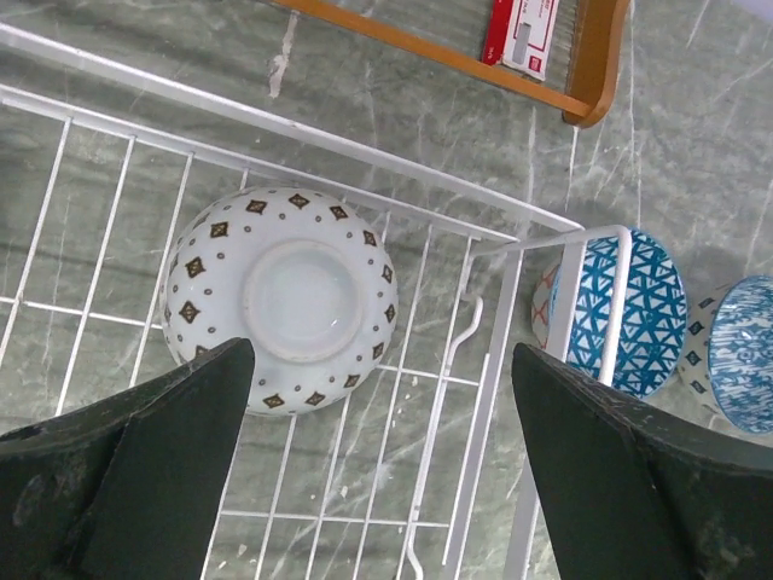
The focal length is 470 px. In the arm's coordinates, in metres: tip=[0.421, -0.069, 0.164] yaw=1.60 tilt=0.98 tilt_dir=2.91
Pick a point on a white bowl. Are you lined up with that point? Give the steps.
White bowl: at (280, 268)
Where the gripper would land if it went straight down: (348, 345)
Gap right in the image ≈ -0.028 m
Gap up in the image ≈ 0.030 m
Image right, in the arm's axes = (cos(yaw), sin(yaw)) = (cos(1.60), sin(1.60)) = (-0.029, 1.000)
Image up, in the arm's axes = (-sin(yaw), cos(yaw)) = (-1.000, -0.029)
Move = gap right × image right + gap up × image up = -0.028 × (-0.029, 1.000) + 0.030 × (-1.000, -0.029) = (-0.029, -0.029) m
Target = tip + move = (0.421, -0.069) + (-0.029, -0.029) = (0.392, -0.098) m
Length of the move = √((-0.029)² + (-0.029)²) = 0.041 m
Lined up (within 0.02 m)? 0.041 ≥ 0.02, so no
